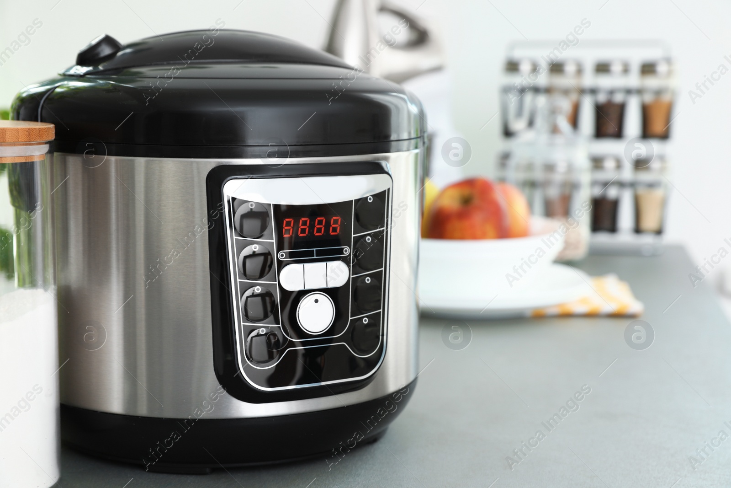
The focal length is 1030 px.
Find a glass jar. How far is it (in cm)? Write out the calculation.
Position in the image: (566, 191)
Edges: (559, 136), (577, 259)
Apparent size = √((577 − 559)² + (259 − 136)²) = 124 px
True size ≈ 15.5 cm
Depth = focal length × true size ÷ apparent size = 1030 × 15.5 ÷ 124 = 128.8 cm
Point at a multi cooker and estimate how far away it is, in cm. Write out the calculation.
Position in the image: (231, 249)
Edges: (209, 30), (249, 462)
Apparent size = √((249 − 209)² + (462 − 30)²) = 434 px
True size ≈ 29.4 cm
Depth = focal length × true size ÷ apparent size = 1030 × 29.4 ÷ 434 = 69.8 cm
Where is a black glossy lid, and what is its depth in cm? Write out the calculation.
Position in the image: (217, 99)
Edges: (21, 93), (422, 107)
Apparent size = √((422 − 21)² + (107 − 93)²) = 401 px
True size ≈ 27.1 cm
Depth = focal length × true size ÷ apparent size = 1030 × 27.1 ÷ 401 = 69.6 cm
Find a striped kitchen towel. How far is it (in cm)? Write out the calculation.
Position in the image: (599, 301)
Edges: (531, 313), (633, 296)
Apparent size = √((633 − 531)² + (313 − 296)²) = 103 px
True size ≈ 10.7 cm
Depth = focal length × true size ÷ apparent size = 1030 × 10.7 ÷ 103 = 107.0 cm
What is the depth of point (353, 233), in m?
0.709
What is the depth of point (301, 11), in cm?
152.2
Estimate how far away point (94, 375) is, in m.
0.708
